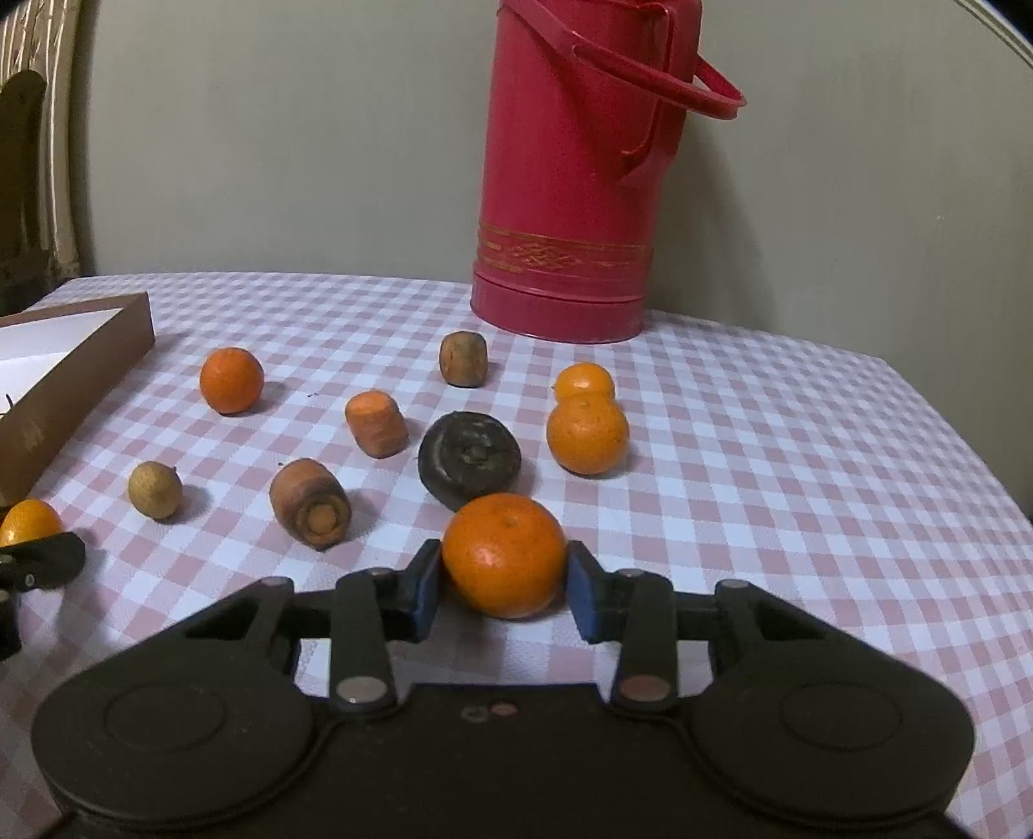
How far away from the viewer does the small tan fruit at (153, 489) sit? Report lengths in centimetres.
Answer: ~15.9 centimetres
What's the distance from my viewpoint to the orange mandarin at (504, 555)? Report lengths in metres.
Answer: ~0.125 metres
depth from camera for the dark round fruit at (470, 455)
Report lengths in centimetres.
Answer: ~19.3 centimetres
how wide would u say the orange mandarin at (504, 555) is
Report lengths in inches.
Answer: ~1.4 inches
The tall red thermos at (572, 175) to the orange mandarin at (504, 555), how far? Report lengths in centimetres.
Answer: ~27.8 centimetres
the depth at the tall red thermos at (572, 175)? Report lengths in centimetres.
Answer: ~29.7 centimetres
